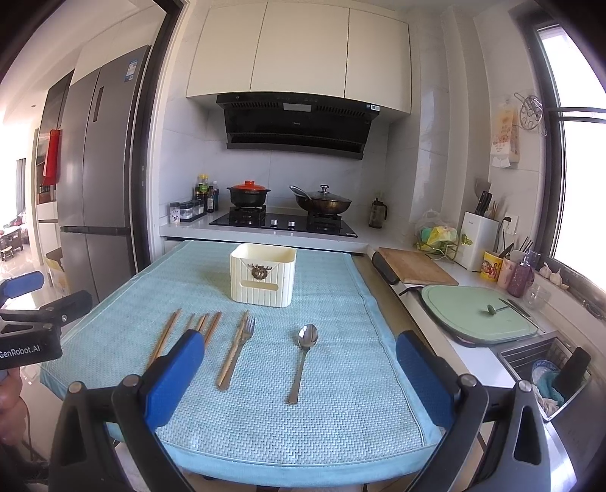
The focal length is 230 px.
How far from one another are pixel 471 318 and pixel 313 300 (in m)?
0.43

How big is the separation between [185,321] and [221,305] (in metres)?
0.11

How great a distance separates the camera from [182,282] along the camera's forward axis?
649 millimetres

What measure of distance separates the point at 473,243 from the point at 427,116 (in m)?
0.68

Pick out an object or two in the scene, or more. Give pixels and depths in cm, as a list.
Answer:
- holder [263, 274]: 55.8 cm
- spoon [303, 356]: 42.7 cm

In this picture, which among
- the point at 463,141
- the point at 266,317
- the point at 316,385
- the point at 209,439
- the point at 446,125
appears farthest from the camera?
the point at 446,125

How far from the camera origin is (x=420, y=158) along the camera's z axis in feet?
3.19

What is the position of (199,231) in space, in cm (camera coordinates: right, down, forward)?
(-47.7, -14.2, 103.0)

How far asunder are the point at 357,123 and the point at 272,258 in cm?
105.0

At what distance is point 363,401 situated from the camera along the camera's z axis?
32.9cm

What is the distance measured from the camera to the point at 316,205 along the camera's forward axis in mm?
1169

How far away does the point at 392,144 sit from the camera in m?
1.29

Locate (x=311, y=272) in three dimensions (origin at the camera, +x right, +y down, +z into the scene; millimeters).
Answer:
(41, 39, 823)

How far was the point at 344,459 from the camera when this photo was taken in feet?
0.74

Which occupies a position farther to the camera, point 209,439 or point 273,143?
point 273,143

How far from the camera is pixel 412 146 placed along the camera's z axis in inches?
40.42

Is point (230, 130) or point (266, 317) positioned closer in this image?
point (266, 317)

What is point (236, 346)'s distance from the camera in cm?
43.1
